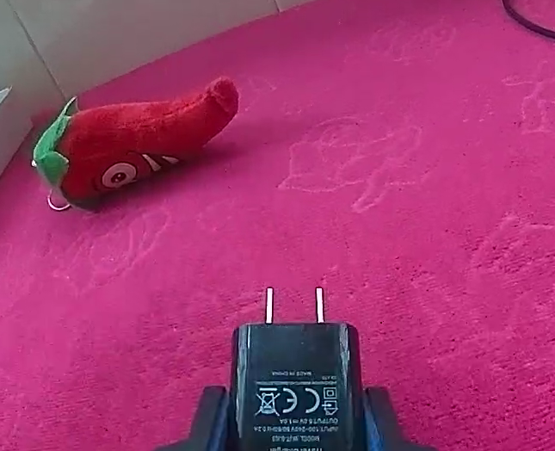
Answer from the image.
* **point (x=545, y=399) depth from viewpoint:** 12 cm
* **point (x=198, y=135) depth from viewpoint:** 24 cm
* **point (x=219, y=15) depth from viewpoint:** 39 cm
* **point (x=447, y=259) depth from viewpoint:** 16 cm
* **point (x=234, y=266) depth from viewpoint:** 20 cm
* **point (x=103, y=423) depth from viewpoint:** 16 cm
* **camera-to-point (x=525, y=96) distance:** 21 cm
